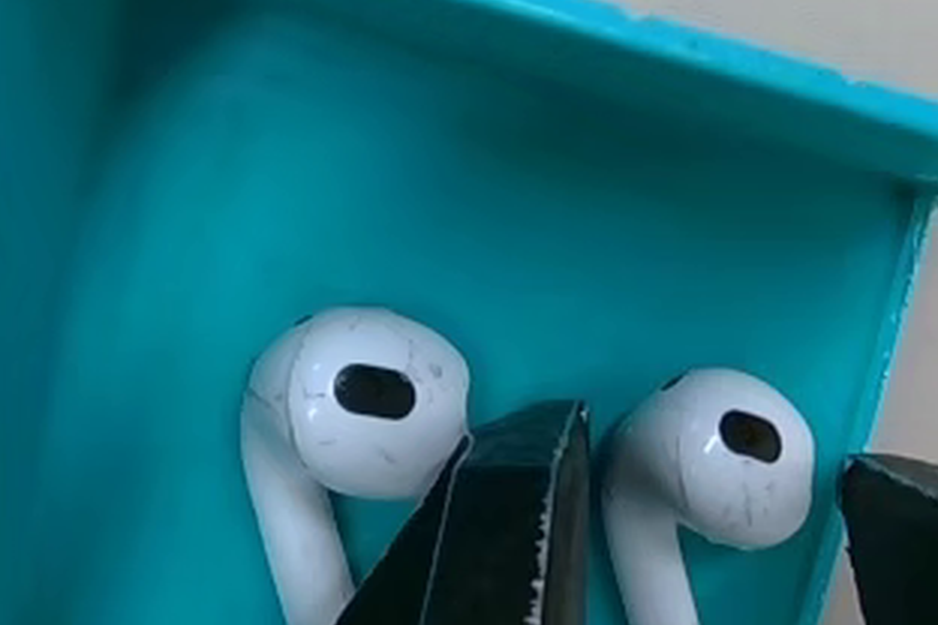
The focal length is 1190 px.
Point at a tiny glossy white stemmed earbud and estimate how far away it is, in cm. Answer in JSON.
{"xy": [714, 455], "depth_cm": 9.7}
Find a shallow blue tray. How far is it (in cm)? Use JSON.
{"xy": [217, 118], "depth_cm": 9.4}
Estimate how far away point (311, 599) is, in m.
0.10
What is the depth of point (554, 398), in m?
0.10
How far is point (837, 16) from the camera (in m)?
0.10
